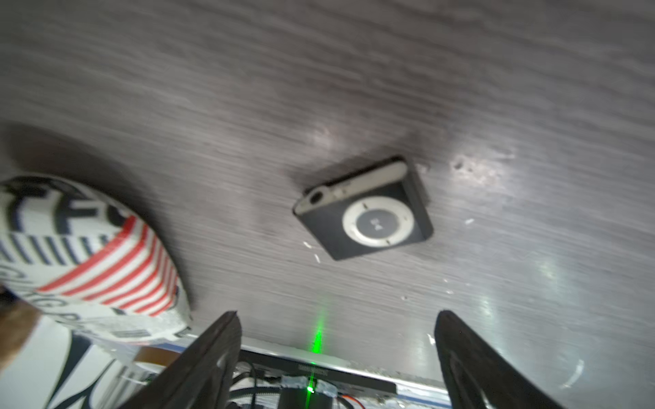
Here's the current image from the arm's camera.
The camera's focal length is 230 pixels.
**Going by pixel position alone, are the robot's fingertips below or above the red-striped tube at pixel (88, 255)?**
below

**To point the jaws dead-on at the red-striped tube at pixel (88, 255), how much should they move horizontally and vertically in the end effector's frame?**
94 millimeters left, 30 millimeters up

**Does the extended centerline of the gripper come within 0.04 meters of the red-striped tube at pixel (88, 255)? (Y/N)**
N

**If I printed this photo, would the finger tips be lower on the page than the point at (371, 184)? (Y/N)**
Y

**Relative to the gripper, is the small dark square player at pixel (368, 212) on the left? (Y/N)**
N

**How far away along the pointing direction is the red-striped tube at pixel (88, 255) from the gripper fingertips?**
6 millimeters

